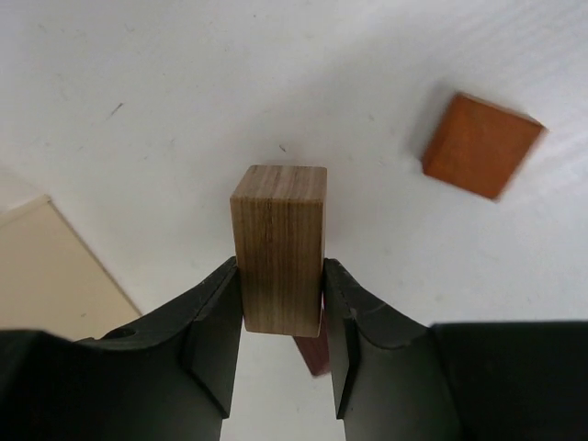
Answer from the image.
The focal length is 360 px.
How far away does the light tan oblong block near (277, 241) sit from the point where this was shot? Use inches. Roughly 4.7 in
Let me know whether the dark reddish-brown cube near (314, 345) is farther from the camera than 18 in. Answer yes or no. No
Report the depth value at pixel (429, 18). Use inches. Roughly 4.7 in
Estimate how far from the lens pixel (566, 40) is. Use inches. Roughly 4.5 in
is pixel (509, 336) closer than 0.6 in to the camera
Answer yes or no. No
Relative to the camera, is pixel (220, 351) farther off than pixel (572, 116)? Answer yes or no. No
Checking: how far is pixel (429, 18) from the dark reddish-brown cube near (314, 345)? Use inches. Roughly 6.1 in
